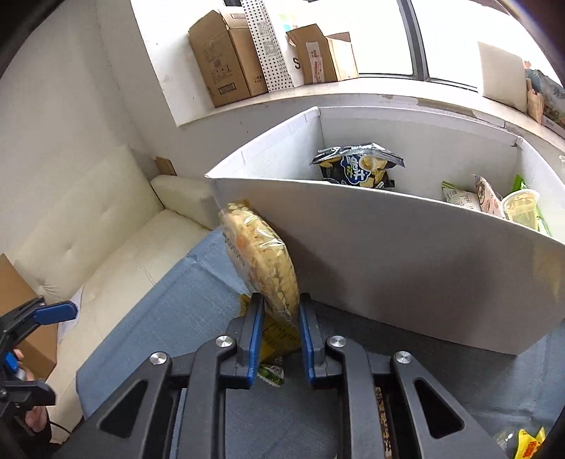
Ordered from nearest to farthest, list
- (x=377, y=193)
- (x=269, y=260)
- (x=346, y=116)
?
1. (x=377, y=193)
2. (x=269, y=260)
3. (x=346, y=116)

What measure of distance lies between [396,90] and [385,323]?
1.196 ft

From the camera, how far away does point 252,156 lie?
0.601 feet

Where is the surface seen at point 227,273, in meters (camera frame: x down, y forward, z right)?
(0.033, 0.240, -0.057)

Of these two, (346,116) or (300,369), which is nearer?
(300,369)

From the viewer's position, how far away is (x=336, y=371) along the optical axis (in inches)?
2.61

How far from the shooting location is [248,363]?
7.0 cm

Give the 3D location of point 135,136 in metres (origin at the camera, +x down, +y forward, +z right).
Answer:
(-0.594, 0.899, -0.789)

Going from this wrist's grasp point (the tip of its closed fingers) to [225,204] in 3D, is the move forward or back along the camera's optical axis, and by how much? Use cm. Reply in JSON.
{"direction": "forward", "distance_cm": 2.5}

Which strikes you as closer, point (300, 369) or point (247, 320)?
point (247, 320)

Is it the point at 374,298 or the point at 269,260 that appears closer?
the point at 269,260

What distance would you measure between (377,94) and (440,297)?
0.994ft

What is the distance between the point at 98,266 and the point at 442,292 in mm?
1322

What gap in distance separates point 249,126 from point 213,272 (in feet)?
1.25

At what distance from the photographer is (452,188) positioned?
0.20m

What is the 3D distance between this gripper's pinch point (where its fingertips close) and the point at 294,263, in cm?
3.9

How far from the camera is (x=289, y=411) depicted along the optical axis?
0.12 m

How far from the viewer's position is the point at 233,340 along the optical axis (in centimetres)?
7.8

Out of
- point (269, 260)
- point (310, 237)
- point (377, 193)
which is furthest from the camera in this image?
point (310, 237)

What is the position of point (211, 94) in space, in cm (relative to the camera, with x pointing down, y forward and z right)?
(-60.2, 69.0, -26.9)

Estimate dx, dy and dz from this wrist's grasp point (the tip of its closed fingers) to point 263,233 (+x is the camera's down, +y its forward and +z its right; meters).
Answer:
(-0.042, -0.019, -0.009)

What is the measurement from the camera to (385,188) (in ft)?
0.84

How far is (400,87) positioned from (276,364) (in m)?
0.51

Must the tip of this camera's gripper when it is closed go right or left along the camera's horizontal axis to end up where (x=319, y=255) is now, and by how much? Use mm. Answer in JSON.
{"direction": "right", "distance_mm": 25}

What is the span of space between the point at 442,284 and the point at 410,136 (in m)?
0.20

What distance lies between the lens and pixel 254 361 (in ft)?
0.24

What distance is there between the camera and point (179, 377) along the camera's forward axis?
2.45 inches
